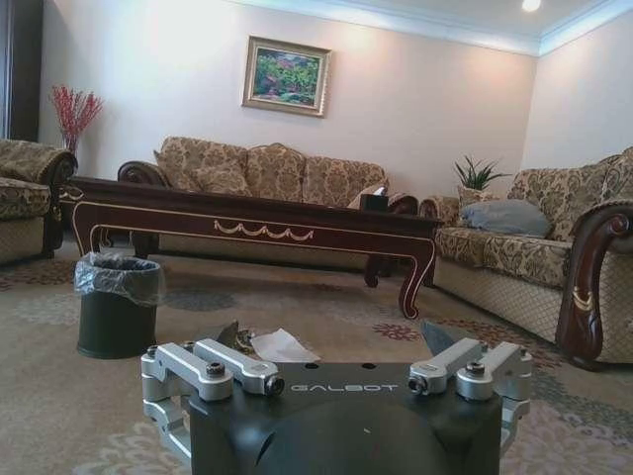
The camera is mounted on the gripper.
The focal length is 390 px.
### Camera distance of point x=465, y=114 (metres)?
It's 3.98 metres away.

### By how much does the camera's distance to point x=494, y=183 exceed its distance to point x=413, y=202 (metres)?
Depth difference is 1.11 metres.

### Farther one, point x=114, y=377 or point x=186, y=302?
My answer is point x=186, y=302.

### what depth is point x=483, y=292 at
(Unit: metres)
Its depth is about 2.15 metres.

